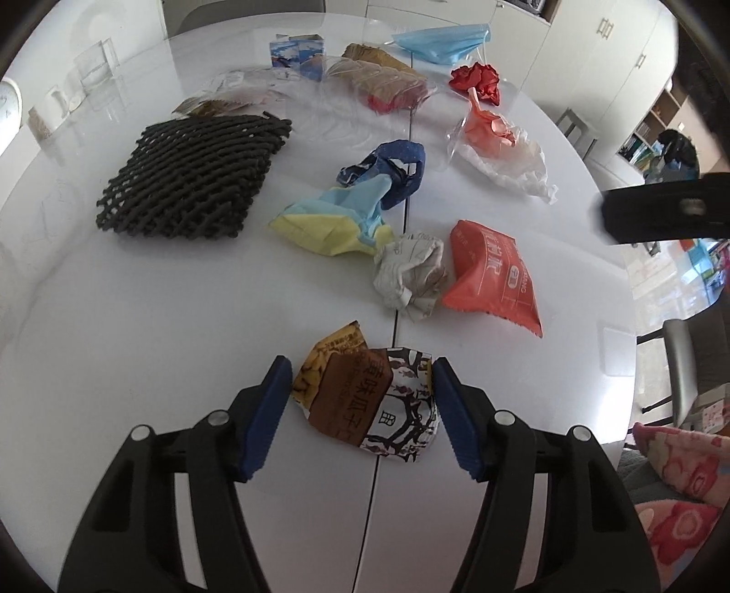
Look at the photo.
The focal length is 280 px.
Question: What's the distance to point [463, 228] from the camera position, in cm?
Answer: about 14.3 centimeters

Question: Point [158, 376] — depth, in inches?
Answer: about 4.4 inches

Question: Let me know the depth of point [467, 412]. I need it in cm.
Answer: about 7.7 centimeters

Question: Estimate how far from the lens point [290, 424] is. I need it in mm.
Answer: about 113 millimeters

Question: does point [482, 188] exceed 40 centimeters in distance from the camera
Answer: no

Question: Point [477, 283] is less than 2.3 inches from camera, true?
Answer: no

